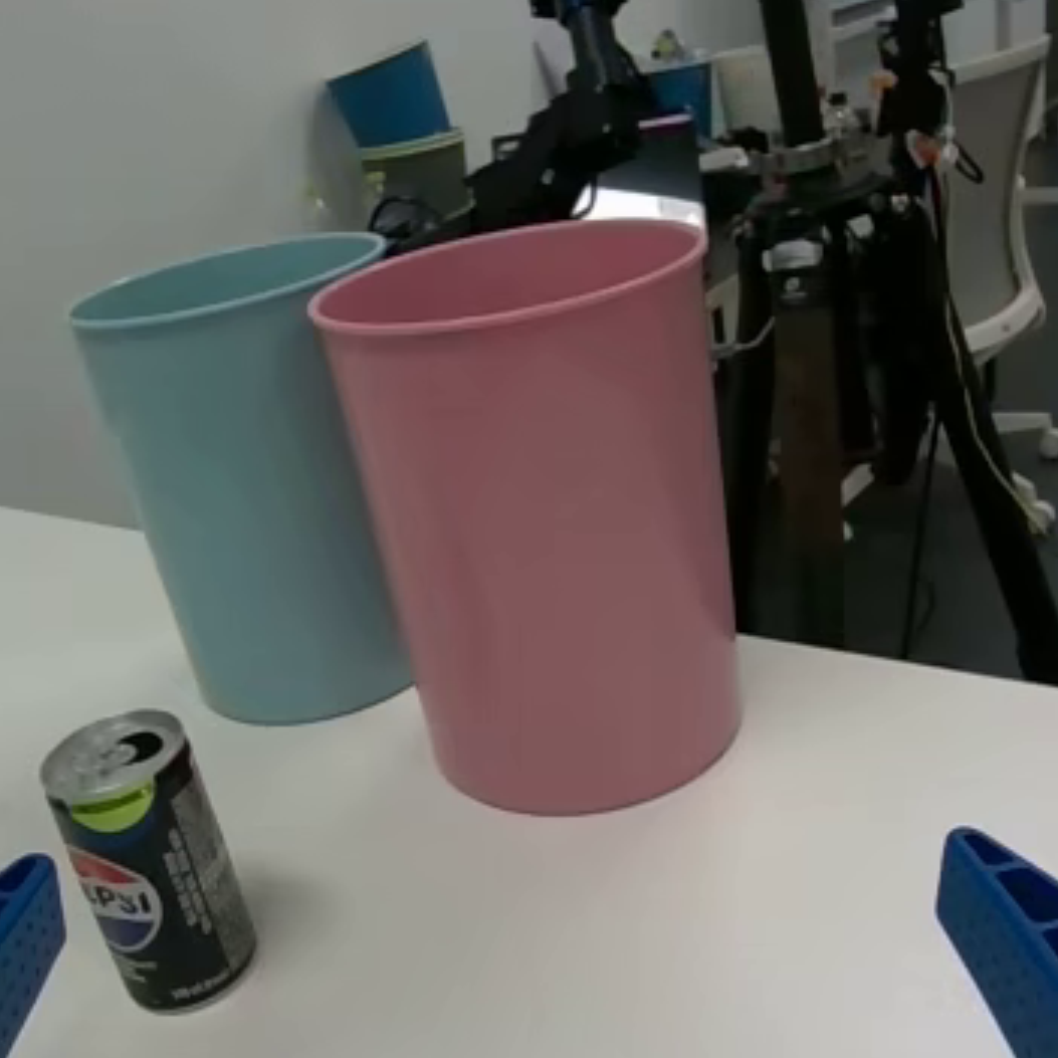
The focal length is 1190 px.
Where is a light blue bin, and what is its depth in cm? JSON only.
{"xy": [233, 474], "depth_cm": 55.6}
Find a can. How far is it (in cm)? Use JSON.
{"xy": [155, 869], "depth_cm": 41.7}
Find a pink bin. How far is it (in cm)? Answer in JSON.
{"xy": [550, 535], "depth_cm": 45.1}
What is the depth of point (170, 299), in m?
0.648
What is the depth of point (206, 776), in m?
0.587
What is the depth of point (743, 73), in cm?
277.9
